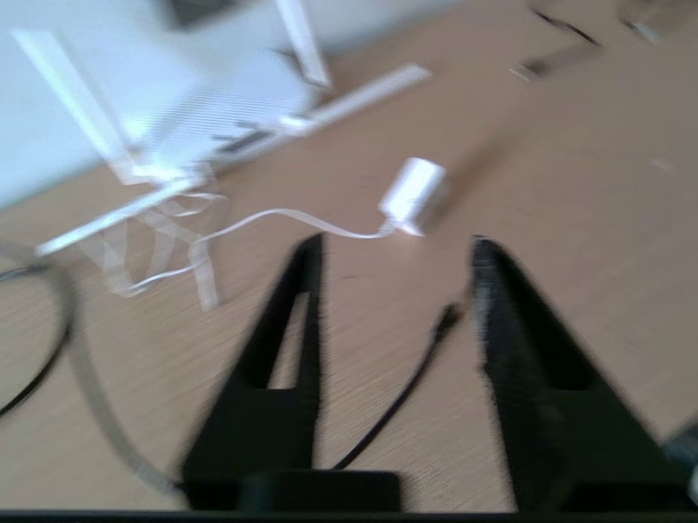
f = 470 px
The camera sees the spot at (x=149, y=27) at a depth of 513 millimeters.
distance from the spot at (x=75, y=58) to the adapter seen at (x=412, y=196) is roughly 386 millimeters
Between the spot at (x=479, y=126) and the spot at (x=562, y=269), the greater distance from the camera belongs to the spot at (x=479, y=126).
